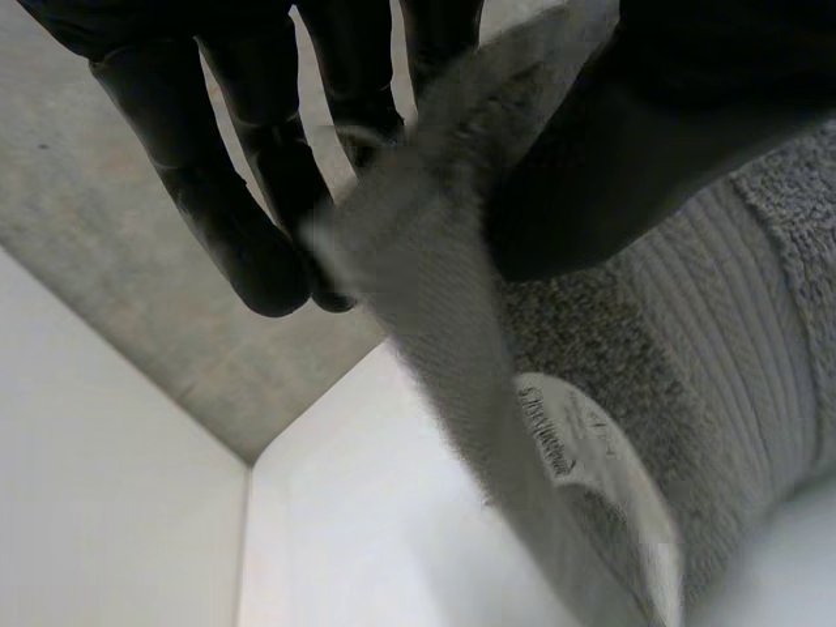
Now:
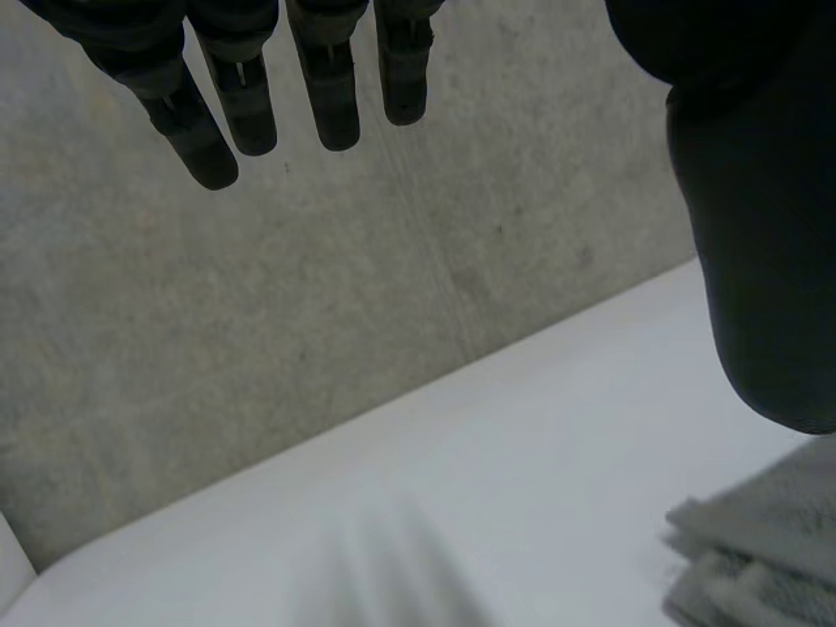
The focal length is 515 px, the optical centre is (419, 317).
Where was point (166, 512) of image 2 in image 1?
[323, 400]
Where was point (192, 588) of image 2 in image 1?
[385, 428]
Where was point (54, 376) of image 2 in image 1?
[201, 324]
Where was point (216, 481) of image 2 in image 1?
[349, 368]
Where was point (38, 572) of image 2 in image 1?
[252, 464]
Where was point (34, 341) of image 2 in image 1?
[176, 302]
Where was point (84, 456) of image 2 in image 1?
[246, 378]
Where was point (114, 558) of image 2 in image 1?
[305, 437]
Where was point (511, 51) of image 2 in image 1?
out of view
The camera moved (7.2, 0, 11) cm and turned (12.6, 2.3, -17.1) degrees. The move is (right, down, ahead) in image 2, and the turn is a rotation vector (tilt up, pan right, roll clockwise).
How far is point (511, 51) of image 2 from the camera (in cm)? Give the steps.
Same point in image 1: out of view, so can't triangulate
Depth by eye: about 68.8 cm
